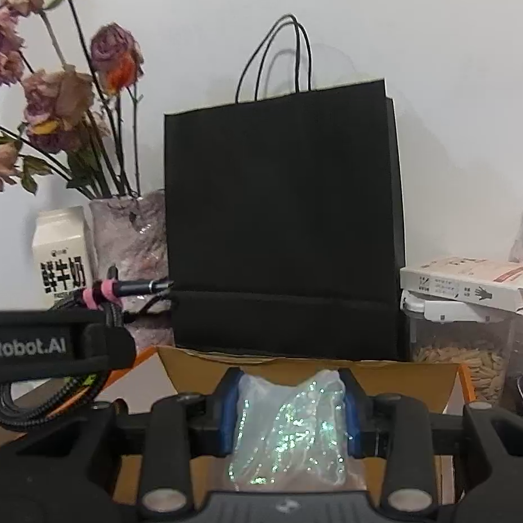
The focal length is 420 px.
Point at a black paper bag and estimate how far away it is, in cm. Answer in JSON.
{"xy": [286, 210], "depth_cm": 39.9}
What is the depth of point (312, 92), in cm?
36.3
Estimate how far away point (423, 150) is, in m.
0.44
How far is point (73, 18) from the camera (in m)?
0.56
